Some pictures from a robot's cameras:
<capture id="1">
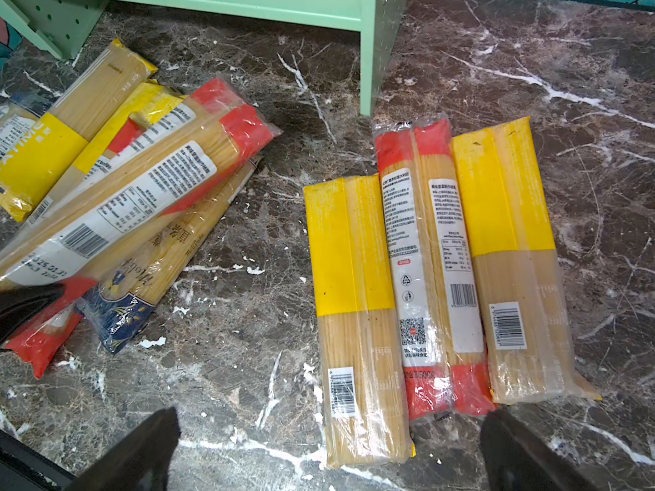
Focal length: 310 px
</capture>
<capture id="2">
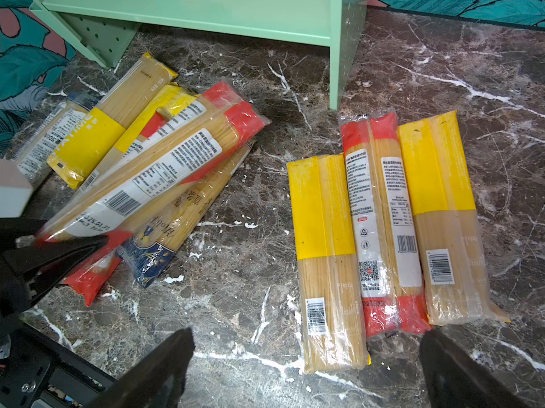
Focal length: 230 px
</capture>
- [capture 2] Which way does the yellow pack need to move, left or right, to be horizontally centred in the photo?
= left
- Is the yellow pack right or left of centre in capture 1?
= right
